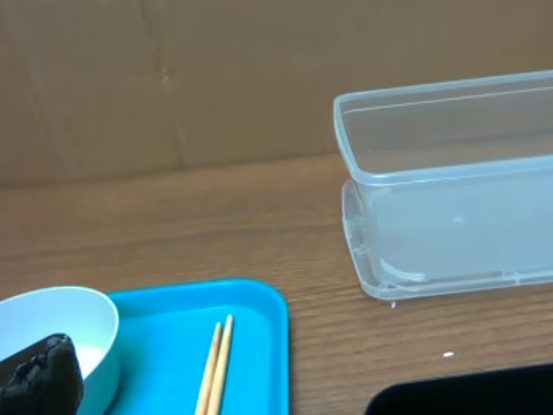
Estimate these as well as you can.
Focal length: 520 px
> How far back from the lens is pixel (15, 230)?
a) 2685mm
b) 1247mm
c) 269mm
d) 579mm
d)
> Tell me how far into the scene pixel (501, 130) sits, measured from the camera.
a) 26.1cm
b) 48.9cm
b)
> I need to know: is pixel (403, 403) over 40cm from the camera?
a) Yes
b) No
b)
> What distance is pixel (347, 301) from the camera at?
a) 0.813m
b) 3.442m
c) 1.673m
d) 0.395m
d)
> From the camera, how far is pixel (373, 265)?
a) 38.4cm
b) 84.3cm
a)
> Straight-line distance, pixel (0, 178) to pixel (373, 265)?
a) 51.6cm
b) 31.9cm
a)
